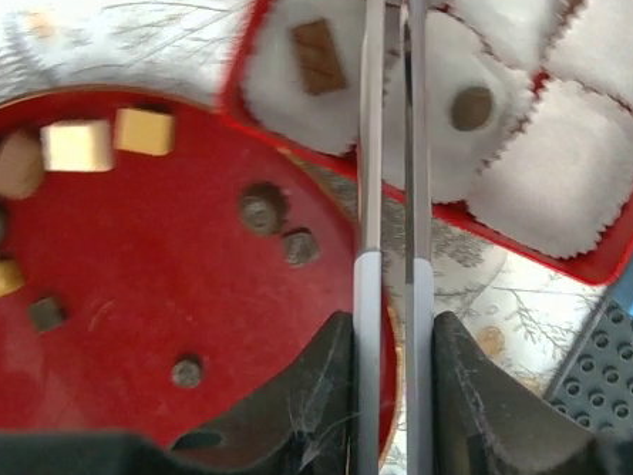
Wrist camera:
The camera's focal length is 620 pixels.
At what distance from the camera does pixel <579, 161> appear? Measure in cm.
31.3
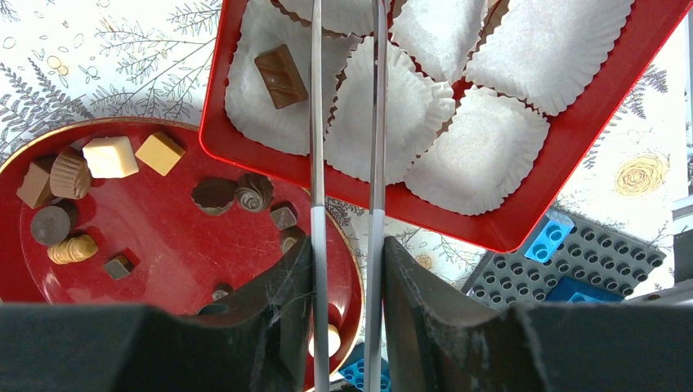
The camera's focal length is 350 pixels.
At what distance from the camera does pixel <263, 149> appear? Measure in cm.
22.5
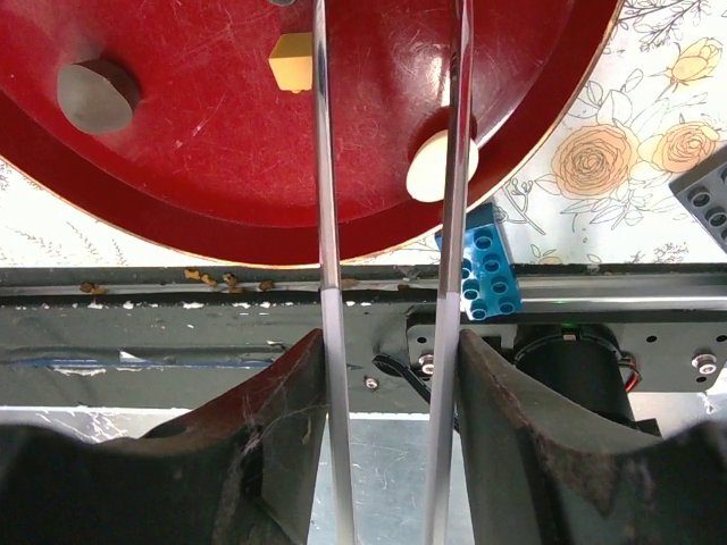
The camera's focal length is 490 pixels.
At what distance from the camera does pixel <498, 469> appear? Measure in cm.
7.9
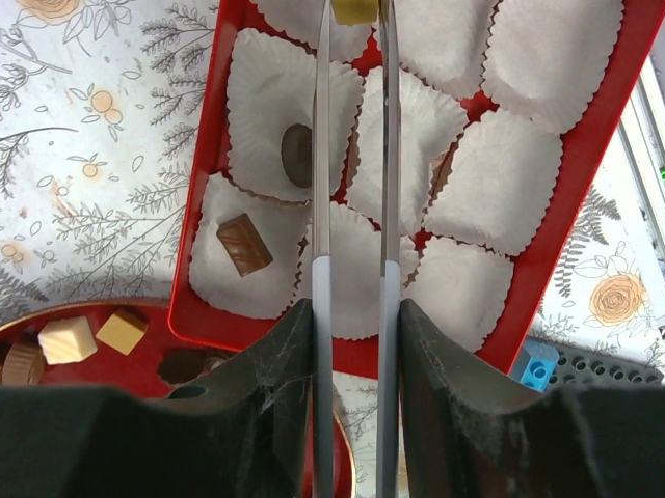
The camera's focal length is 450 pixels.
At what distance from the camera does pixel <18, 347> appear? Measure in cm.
29.6
